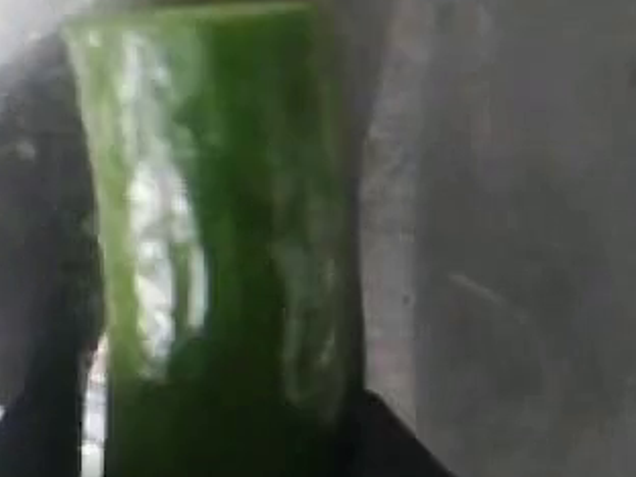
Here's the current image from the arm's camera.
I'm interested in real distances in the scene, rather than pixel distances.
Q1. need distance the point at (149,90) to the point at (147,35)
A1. 5 mm

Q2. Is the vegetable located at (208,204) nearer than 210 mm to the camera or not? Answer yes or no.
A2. yes

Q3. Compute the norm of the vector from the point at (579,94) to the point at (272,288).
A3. 44 mm

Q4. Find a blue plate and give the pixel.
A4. not visible

